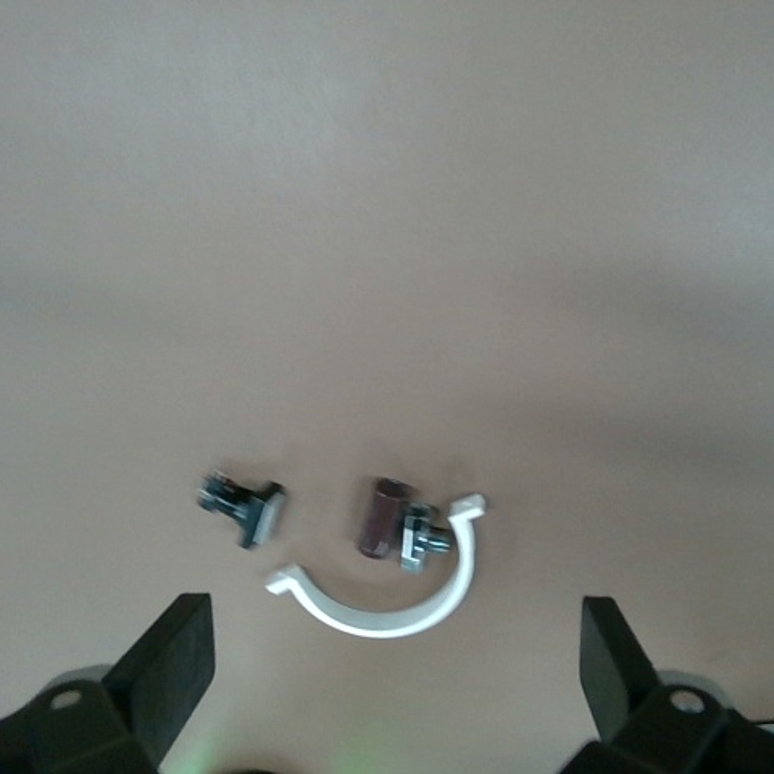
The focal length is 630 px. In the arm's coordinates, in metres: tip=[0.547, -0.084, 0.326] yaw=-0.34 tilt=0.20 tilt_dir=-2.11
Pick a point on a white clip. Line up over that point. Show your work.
White clip: pixel (382, 623)
Going straight down, the gripper lands at: (438, 353)
Error right in the image ≈ -0.054 m
Error up in the image ≈ -0.244 m
Image right, in the arm's axes = (cos(yaw), sin(yaw)) = (cos(-0.34), sin(-0.34)) = (0.943, -0.333)
Image up, in the arm's axes = (-sin(yaw), cos(yaw)) = (0.333, 0.943)
Move = error right × image right + error up × image up = -0.054 × (0.943, -0.333) + (-0.244) × (0.333, 0.943) = (-0.132, -0.212) m
Target = tip + move = (0.547, -0.084) + (-0.132, -0.212) = (0.415, -0.296) m
Distance to move = √((-0.132)² + (-0.212)²) = 0.250 m
Lined up before moving (within 0.02 m)? 0.250 ≥ 0.02, so no
